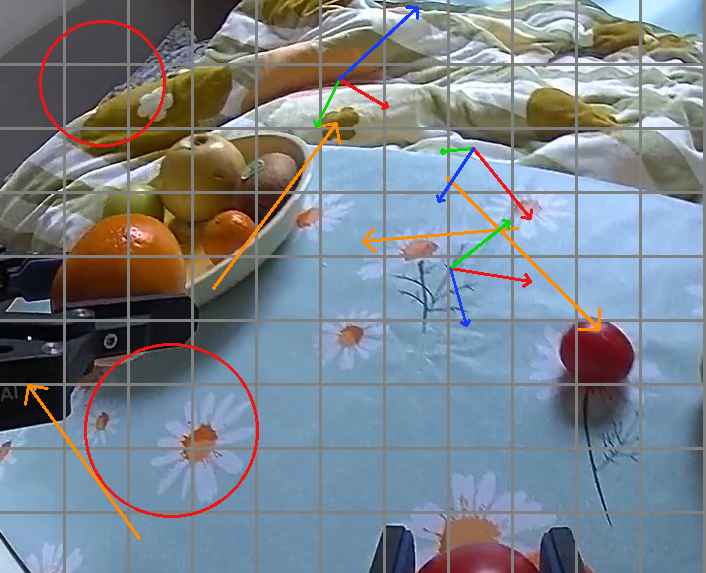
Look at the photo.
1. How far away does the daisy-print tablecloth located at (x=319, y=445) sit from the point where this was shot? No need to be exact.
0.24 m
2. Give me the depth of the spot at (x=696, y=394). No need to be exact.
0.20 m
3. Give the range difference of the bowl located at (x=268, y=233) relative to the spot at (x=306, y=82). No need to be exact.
-0.64 m
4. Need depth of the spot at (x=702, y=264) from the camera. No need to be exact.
0.26 m
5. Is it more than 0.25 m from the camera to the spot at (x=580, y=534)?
No
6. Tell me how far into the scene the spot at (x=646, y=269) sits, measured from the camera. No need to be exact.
0.26 m
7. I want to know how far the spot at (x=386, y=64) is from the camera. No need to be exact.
0.96 m
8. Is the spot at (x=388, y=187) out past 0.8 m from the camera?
No
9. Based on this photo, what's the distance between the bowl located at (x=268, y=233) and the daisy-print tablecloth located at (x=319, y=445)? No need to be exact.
0.14 m
